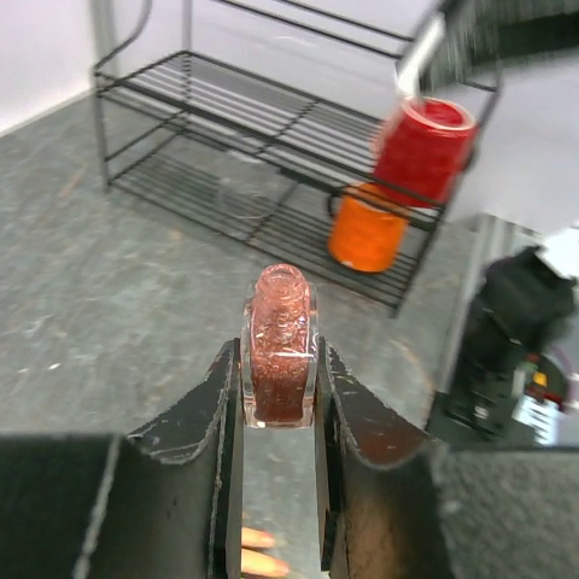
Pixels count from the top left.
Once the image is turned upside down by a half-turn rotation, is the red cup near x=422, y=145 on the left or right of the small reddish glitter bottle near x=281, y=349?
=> left
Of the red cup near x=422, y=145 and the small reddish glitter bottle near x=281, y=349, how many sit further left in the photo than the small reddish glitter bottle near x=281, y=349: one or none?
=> none
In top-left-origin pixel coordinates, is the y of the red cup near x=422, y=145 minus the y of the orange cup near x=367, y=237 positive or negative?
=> negative
